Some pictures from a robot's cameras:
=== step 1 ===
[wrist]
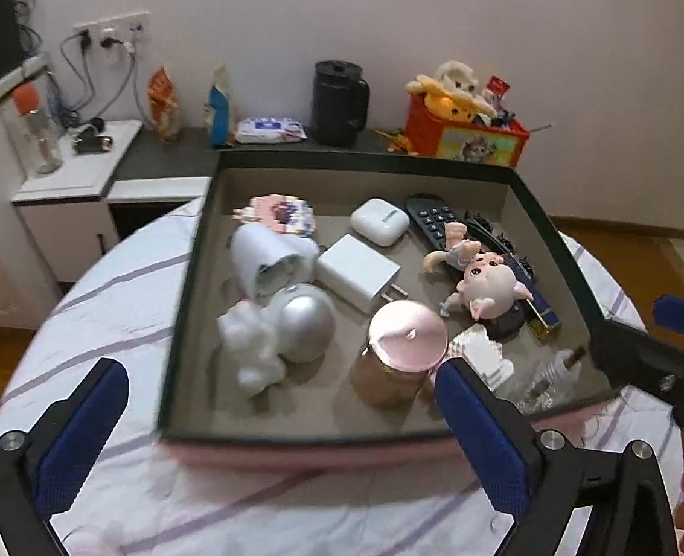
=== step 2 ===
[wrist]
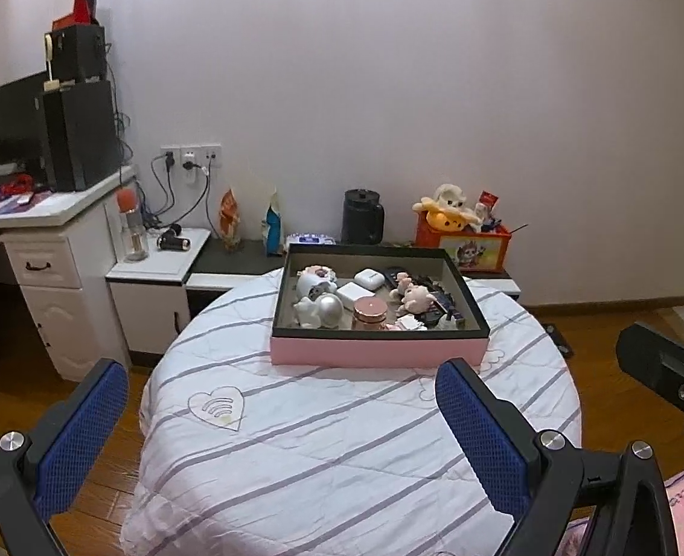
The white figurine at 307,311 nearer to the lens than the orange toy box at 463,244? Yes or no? yes
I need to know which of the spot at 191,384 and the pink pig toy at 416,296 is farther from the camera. pink pig toy at 416,296
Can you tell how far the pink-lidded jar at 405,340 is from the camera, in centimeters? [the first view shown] 19.1
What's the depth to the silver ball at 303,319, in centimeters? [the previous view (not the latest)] 20.7
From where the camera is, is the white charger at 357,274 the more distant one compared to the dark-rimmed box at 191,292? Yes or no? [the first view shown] yes
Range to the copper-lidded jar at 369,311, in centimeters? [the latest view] 48.3
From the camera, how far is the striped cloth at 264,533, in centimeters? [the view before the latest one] 16.2
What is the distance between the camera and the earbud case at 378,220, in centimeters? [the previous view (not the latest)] 30.0
